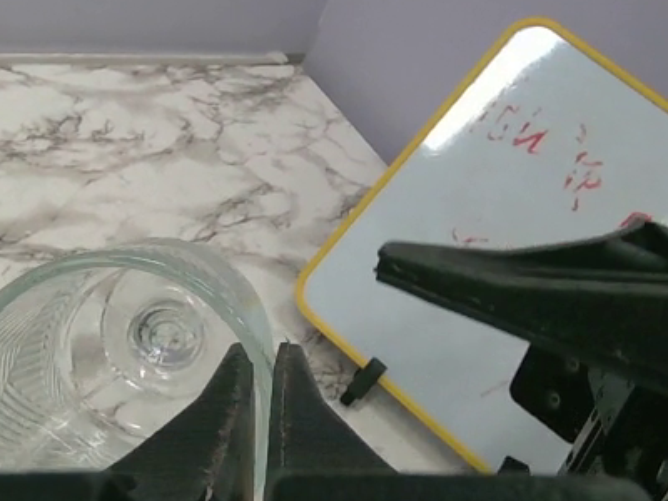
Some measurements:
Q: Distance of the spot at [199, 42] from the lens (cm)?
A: 73.0 centimeters
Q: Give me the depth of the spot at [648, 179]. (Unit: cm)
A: 46.5 centimeters
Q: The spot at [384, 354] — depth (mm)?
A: 477 millimeters
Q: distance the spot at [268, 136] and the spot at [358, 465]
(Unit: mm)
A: 614 millimeters
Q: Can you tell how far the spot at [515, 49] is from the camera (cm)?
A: 48.7 centimeters
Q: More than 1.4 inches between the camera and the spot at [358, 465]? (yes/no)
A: yes
